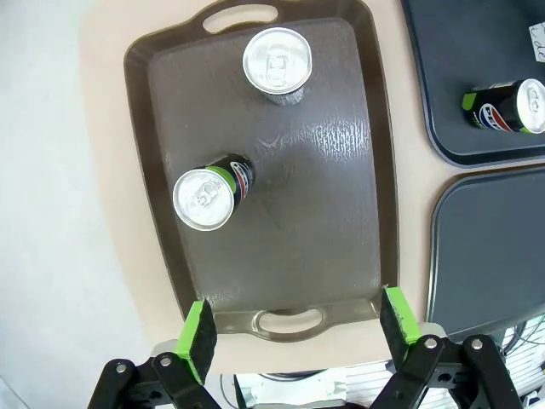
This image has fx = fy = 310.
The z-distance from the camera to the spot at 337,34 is 317 mm.
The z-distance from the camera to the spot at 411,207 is 373 mm.
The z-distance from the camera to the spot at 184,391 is 83 mm.
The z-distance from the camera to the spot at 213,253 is 381 mm.
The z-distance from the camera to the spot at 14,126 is 356 mm.
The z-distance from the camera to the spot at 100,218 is 396 mm.
